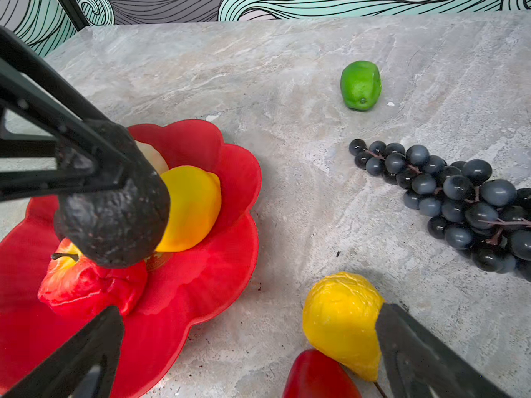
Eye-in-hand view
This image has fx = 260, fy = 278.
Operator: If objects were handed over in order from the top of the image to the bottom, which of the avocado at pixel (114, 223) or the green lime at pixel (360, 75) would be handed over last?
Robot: the avocado
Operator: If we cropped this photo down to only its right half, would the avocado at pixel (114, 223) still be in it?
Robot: no
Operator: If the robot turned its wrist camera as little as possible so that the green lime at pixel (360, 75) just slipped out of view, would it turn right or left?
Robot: left
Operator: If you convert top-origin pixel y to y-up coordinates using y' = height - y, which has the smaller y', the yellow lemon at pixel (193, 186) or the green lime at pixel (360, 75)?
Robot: the yellow lemon
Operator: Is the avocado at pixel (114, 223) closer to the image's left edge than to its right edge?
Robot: yes
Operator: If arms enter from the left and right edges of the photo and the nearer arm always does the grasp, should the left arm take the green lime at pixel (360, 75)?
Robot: no
